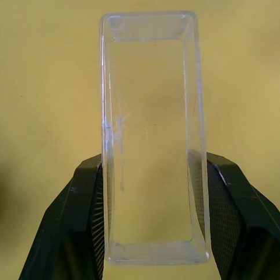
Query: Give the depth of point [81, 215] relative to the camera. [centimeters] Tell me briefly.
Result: Close to 6.0cm.
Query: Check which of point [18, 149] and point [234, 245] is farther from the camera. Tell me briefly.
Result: I think point [18, 149].
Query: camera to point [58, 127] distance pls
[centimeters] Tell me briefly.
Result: It's 13.4cm away.
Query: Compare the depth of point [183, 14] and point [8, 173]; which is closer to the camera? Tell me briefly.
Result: Point [183, 14], I think.
